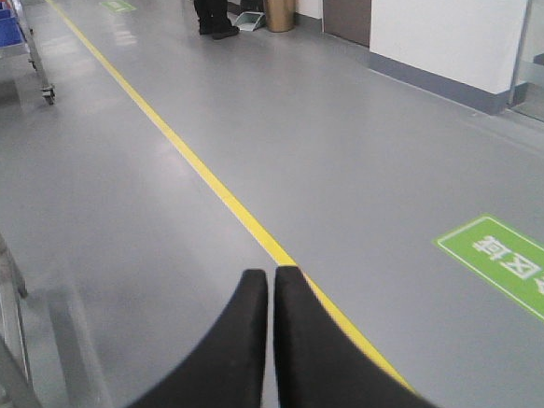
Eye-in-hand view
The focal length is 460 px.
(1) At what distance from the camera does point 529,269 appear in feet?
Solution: The camera is 4.9 feet from point 529,269.
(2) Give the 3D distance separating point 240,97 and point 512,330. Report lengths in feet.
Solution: About 6.6 feet, straight-line.
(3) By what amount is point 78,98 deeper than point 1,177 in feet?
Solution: Depth difference is 2.6 feet.
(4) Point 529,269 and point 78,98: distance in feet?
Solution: It comes to 9.0 feet.
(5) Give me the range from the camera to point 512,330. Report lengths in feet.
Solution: It's roughly 4.3 feet from the lens.
